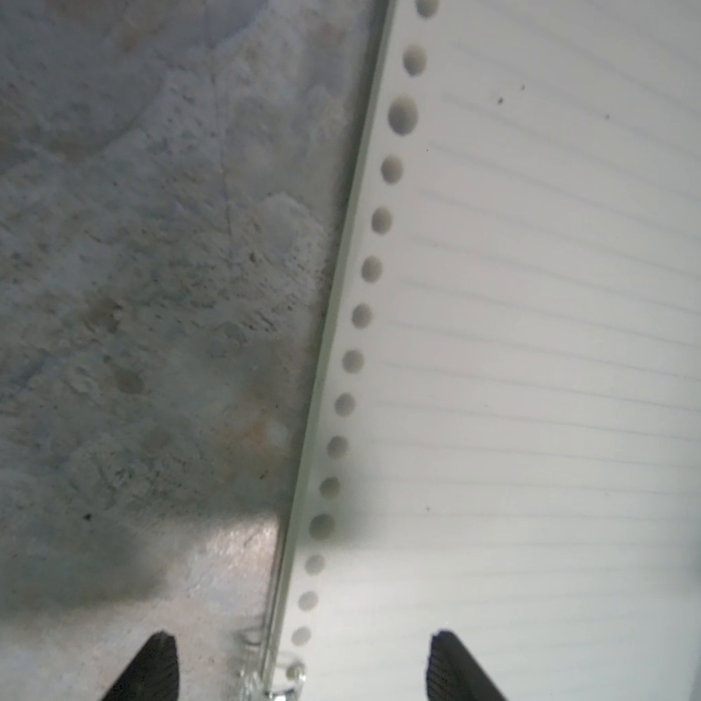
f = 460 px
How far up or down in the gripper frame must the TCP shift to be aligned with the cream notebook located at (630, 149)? It's 8.6 centimetres up.
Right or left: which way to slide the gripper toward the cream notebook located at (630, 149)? I'm going with right.
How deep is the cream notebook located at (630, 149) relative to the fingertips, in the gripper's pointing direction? It's 6.6 centimetres.
